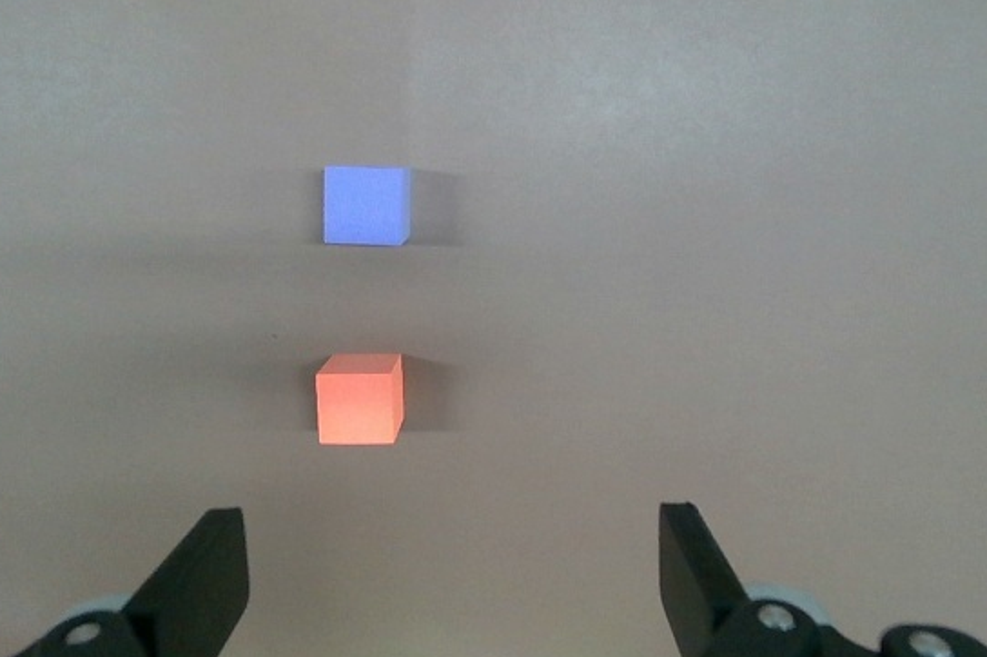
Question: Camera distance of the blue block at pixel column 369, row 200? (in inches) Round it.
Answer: 21 in

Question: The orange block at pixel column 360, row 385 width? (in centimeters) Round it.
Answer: 7 cm

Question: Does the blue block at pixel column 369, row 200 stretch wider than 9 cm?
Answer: Nope

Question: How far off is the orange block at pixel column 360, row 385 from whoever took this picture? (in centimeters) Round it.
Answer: 57 cm

